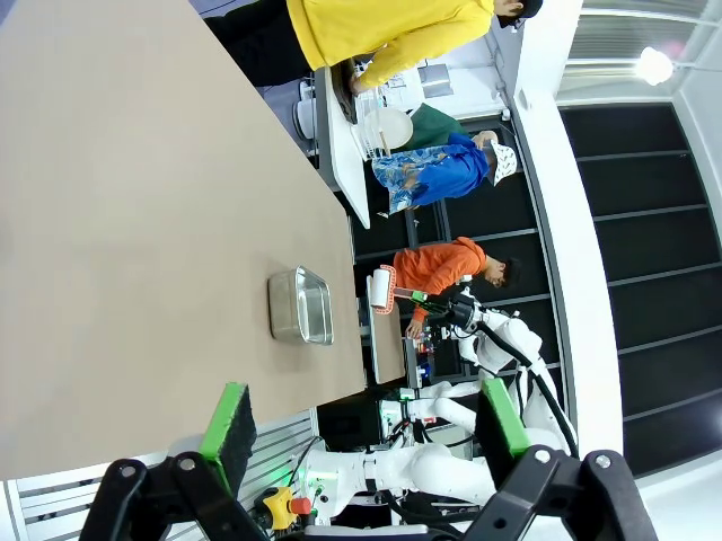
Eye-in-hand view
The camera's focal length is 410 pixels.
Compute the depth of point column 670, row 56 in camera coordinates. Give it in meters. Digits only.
3.61

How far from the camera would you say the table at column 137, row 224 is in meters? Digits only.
0.36

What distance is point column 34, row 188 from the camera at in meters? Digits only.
0.23

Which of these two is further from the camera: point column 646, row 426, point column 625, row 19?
point column 646, row 426

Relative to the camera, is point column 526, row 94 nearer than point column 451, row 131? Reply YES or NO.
NO.

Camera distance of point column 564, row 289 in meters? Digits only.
4.40

